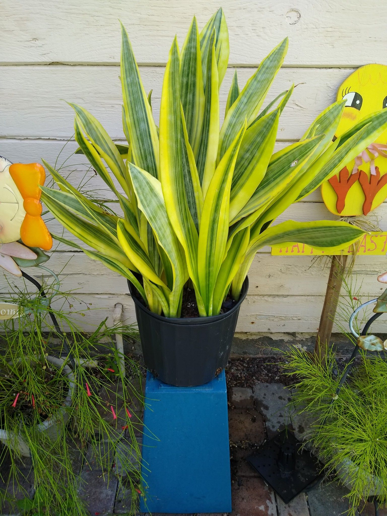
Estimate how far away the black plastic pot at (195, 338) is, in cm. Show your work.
Endpoints: (128, 288), (248, 288)
Real span ≈ 27.1 cm
Span in pixels = 248 − 128 = 120 px
Focal length ≈ 360 px
Distance = focal length × real span ÷ span in pixels = 360 × 27.1 ÷ 120 = 81.3 cm
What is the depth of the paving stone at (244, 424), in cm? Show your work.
Endpoints: (228, 426), (264, 426)
Real span ≈ 12.5 cm
Span in pixels = 264 − 228 = 36 px
Distance = focal length × real span ÷ span in pixels = 360 × 12.5 ÷ 36 = 125.0 cm
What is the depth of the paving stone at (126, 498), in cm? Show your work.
Endpoints: (120, 483), (120, 514)
Real span ≈ 9.4 cm
Span in pixels = 514 − 483 = 31 px
Distance = focal length × real span ÷ span in pixels = 360 × 9.4 ÷ 31 = 109.2 cm
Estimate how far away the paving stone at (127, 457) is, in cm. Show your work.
Endpoints: (125, 439), (122, 476)
Real span ≈ 11.9 cm
Span in pixels = √((125 − 122)² + (476 − 439)²) = 37 px
Distance = focal length × real span ÷ span in pixels = 360 × 11.9 ÷ 37 = 115.8 cm
